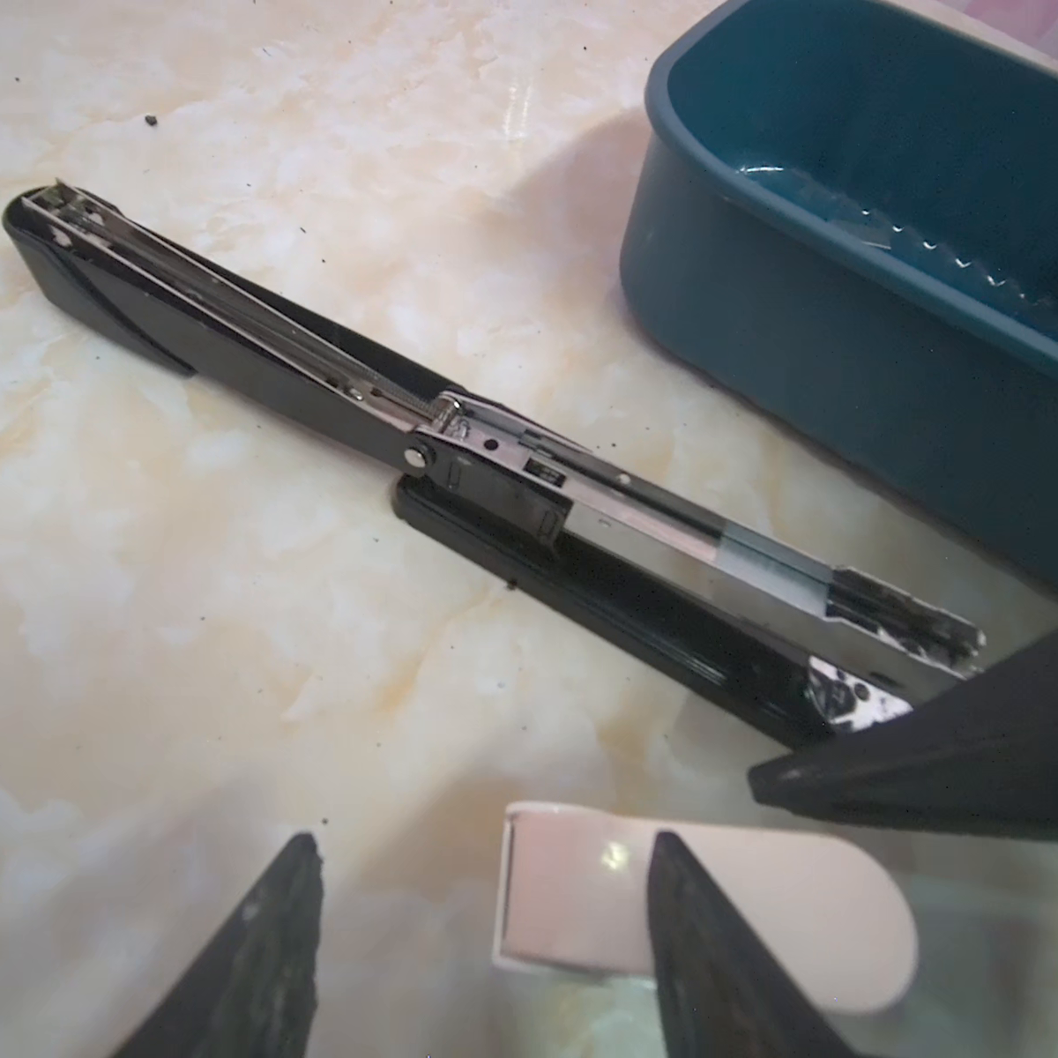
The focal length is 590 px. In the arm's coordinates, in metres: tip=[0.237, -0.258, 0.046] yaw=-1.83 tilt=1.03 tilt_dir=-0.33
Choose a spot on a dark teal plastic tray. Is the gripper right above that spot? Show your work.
Dark teal plastic tray: at (935, 248)
Where the gripper would land: (450, 884)
Offset right in the image ≈ 0.212 m
Offset up in the image ≈ 0.232 m
Image right, in the arm's axes = (cos(yaw), sin(yaw)) = (cos(-1.83), sin(-1.83)) = (-0.256, -0.967)
Image up, in the arm's axes = (-sin(yaw), cos(yaw)) = (0.967, -0.256)
Move = offset right × image right + offset up × image up = 0.212 × (-0.256, -0.967) + 0.232 × (0.967, -0.256) = (0.170, -0.264) m
Target = tip + move = (0.237, -0.258) + (0.170, -0.264) = (0.407, -0.522) m
Length of the move = √(0.170² + (-0.264)²) = 0.314 m
Lined up (within 0.02 m)? 0.314 ≥ 0.02, so no
